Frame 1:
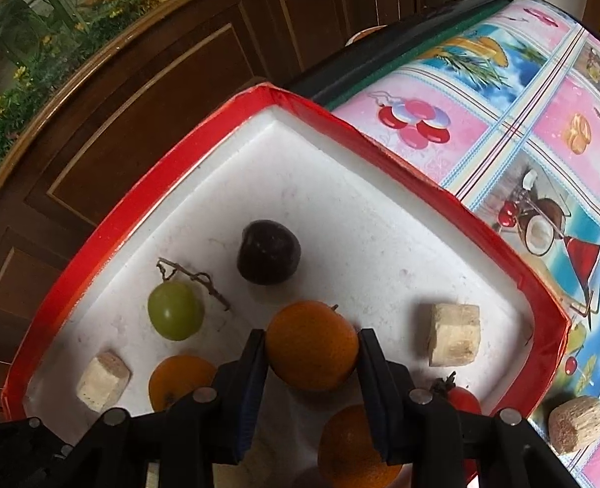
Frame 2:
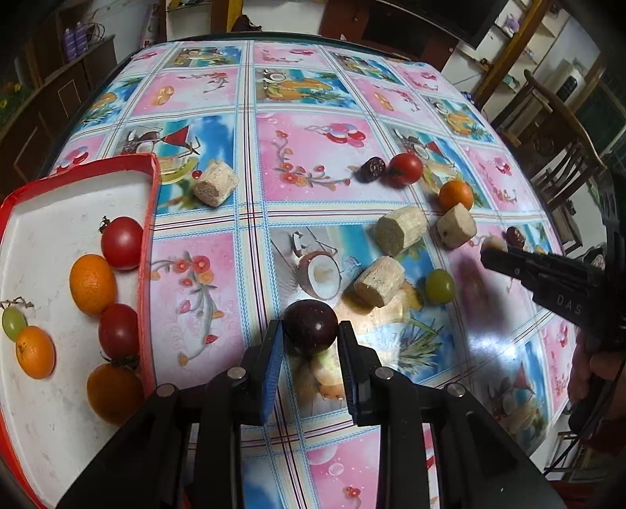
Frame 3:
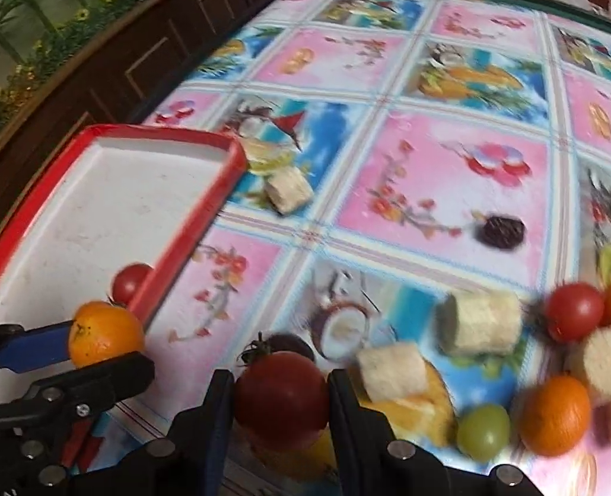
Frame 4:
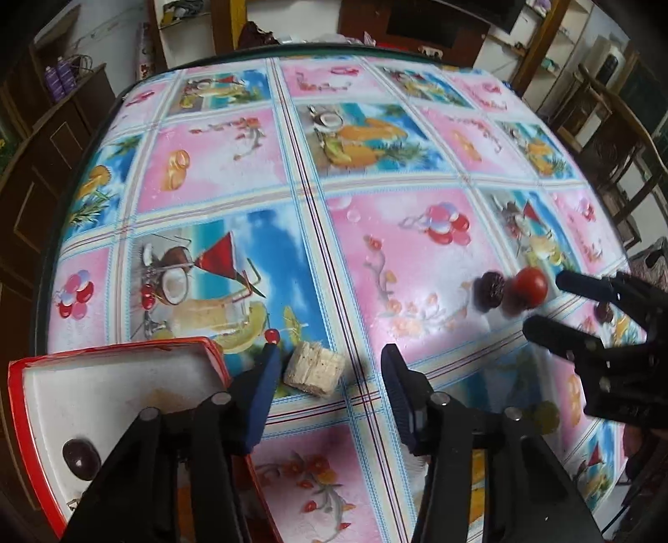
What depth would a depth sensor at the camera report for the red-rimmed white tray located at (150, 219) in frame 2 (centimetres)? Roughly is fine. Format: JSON {"result_cm": 12}
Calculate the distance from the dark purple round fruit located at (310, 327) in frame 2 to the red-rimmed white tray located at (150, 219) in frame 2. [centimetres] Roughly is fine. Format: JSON {"result_cm": 11}
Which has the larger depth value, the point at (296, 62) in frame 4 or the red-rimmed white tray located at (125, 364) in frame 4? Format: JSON {"result": "point at (296, 62) in frame 4"}
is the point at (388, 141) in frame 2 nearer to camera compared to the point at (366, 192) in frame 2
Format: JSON {"result": false}
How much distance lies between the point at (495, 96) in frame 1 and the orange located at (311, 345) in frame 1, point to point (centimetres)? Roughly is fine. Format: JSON {"result_cm": 20}
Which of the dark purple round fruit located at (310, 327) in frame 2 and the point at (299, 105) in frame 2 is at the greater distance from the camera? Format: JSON {"result": "point at (299, 105) in frame 2"}
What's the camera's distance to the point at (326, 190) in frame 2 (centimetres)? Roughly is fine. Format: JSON {"result_cm": 18}
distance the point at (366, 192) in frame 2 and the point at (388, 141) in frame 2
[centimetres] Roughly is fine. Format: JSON {"result_cm": 9}
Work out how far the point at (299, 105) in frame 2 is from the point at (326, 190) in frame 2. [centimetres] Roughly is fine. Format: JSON {"result_cm": 13}
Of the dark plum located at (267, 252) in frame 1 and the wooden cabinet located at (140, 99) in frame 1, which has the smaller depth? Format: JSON {"result": "dark plum"}
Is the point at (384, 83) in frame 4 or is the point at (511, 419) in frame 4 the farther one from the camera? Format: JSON {"result": "point at (384, 83) in frame 4"}
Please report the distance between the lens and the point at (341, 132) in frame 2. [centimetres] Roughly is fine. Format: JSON {"result_cm": 22}
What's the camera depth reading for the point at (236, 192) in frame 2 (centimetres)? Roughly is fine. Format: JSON {"result_cm": 16}
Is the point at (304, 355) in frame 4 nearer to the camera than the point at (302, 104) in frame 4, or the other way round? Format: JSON {"result": "point at (304, 355) in frame 4"}
